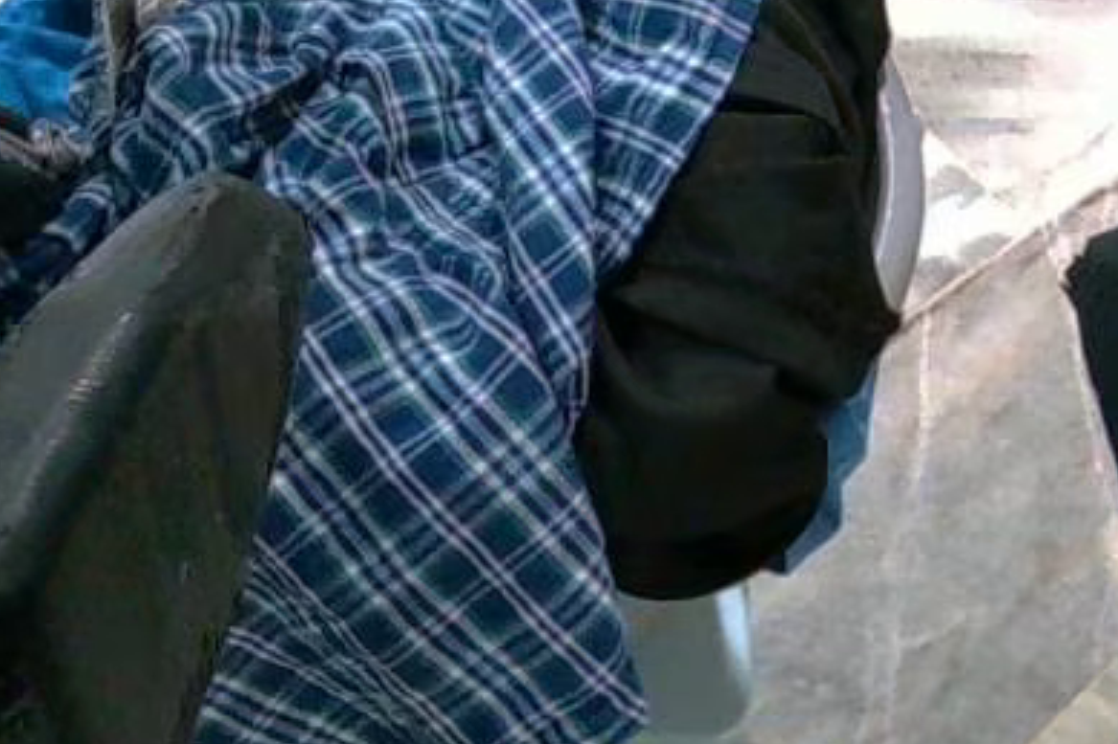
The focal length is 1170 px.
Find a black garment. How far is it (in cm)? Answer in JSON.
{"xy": [748, 317], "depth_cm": 28.0}
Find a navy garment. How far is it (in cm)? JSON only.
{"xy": [467, 50], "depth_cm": 34.2}
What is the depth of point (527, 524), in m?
0.269
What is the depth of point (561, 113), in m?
0.306
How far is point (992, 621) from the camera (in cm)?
87.4
